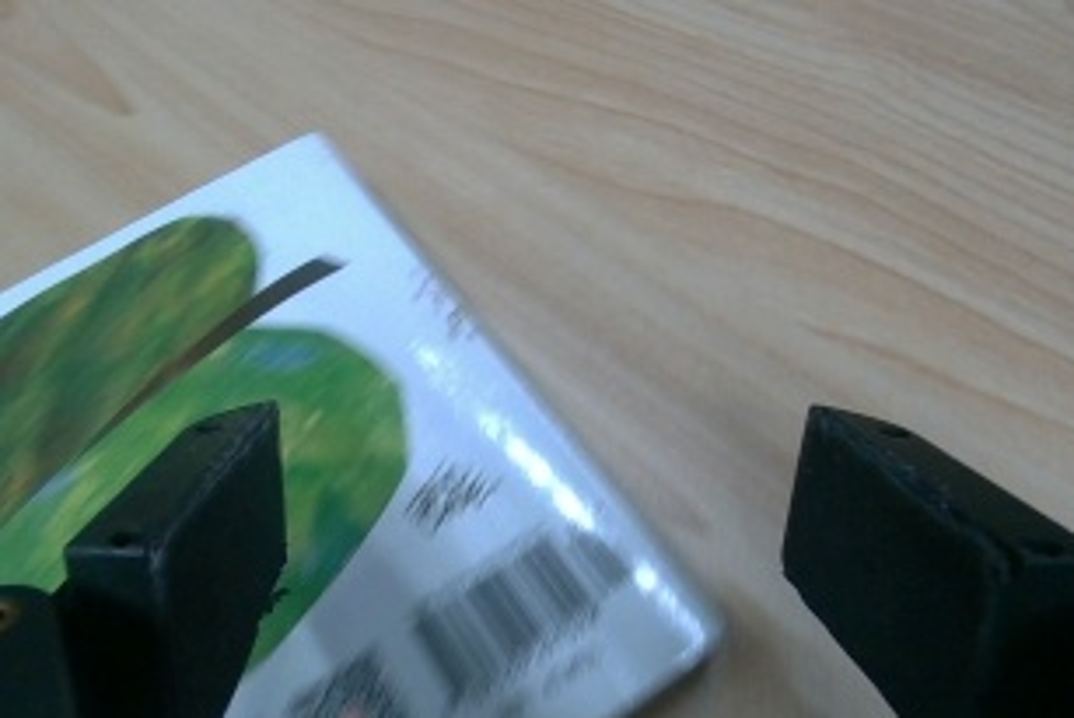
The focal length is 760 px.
Query: how wide the barcode located at 481,632 is?
Result: 1.5 cm
Query: How long would the barcode located at 481,632 be if I held it up to a ruler?
A. 1.8 cm
B. 12.1 cm
C. 6.4 cm
D. 3.4 cm
Result: D.
Query: What's the depth to the barcode located at 481,632?
A. 12.2 cm
B. 8.4 cm
C. 17.7 cm
Result: A.
